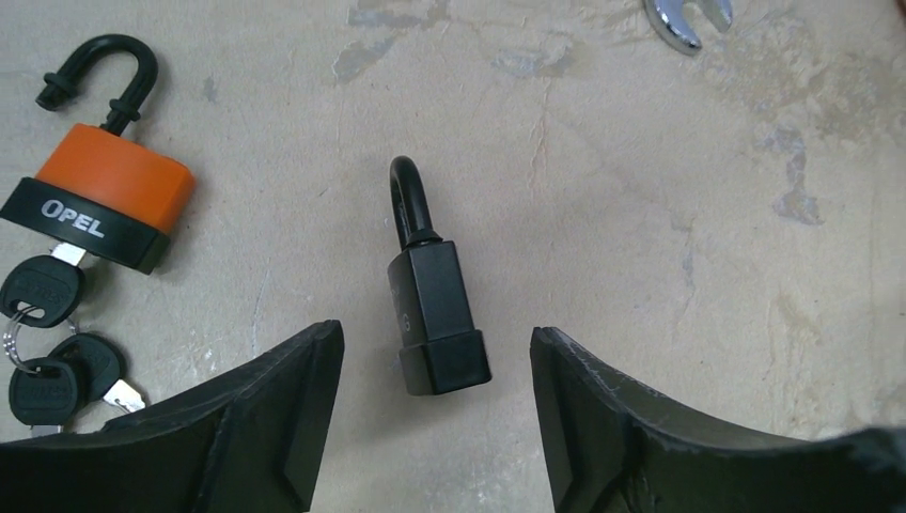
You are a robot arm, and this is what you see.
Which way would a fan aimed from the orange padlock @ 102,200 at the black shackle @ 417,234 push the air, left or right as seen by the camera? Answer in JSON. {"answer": "right"}
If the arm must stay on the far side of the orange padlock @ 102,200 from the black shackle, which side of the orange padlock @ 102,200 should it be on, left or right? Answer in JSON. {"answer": "left"}
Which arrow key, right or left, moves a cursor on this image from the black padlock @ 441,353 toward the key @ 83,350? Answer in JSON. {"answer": "left"}
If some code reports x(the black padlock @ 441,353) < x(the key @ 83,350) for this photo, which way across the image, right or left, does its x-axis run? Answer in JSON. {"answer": "left"}
